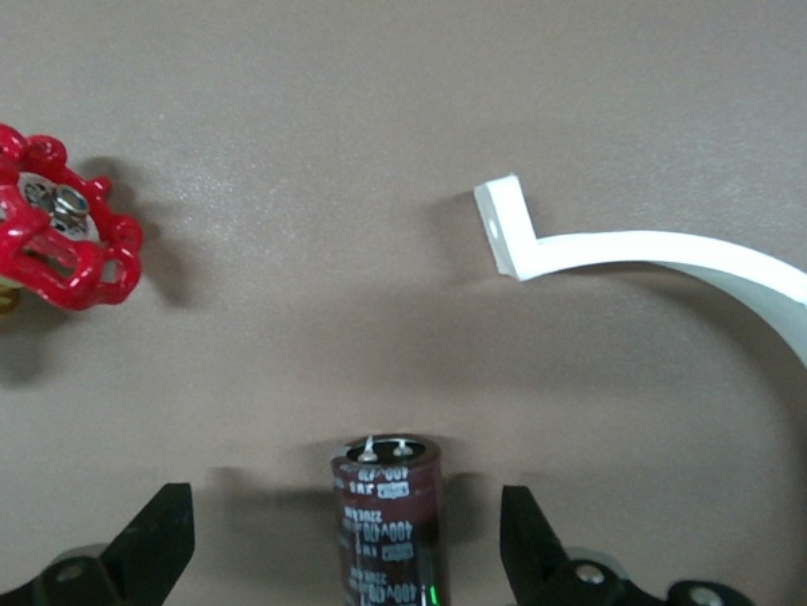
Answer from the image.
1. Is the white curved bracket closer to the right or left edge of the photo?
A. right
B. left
A
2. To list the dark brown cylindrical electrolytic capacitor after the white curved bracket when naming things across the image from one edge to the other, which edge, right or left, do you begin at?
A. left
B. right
B
